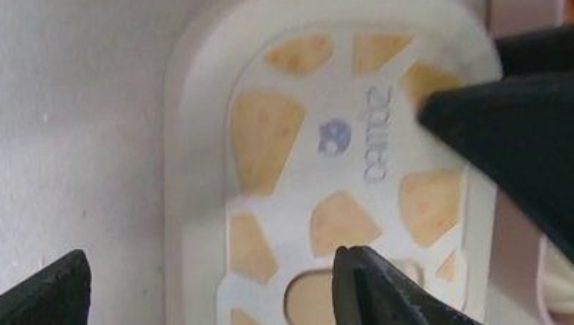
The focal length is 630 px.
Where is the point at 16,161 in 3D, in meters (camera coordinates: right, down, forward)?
(-0.090, -0.001, 0.204)

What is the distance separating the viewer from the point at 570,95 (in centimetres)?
15.4

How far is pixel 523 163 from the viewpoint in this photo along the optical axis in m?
0.17

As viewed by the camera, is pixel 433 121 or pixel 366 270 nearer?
pixel 366 270

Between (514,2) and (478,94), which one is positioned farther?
(514,2)

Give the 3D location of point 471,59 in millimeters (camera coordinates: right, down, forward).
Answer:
(54, -31, 188)

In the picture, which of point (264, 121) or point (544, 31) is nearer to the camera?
point (264, 121)

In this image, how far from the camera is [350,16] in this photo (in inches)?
6.78

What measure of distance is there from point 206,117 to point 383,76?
0.173 feet

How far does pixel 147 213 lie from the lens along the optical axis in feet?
0.73

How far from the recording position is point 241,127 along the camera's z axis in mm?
169

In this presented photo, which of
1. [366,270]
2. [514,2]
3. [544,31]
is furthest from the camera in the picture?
[514,2]

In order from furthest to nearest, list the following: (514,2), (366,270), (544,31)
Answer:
(514,2) > (544,31) > (366,270)

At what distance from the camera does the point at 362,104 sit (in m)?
0.18

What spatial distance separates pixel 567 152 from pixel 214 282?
3.94 inches

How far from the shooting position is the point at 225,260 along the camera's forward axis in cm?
17.8

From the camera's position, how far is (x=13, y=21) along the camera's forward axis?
0.629 ft

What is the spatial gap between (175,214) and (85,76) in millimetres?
64

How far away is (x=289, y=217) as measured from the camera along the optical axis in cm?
18.1

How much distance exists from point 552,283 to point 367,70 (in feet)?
0.42

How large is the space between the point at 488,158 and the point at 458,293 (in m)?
0.05

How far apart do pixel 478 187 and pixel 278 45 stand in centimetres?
8.0

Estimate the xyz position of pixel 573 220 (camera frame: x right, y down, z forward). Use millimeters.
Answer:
(75, 15, 168)
